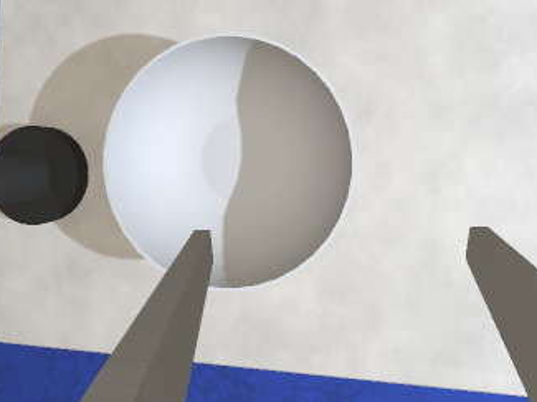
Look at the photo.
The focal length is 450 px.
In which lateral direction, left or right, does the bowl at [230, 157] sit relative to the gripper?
Left.
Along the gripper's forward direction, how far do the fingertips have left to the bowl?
About 24.9 cm.
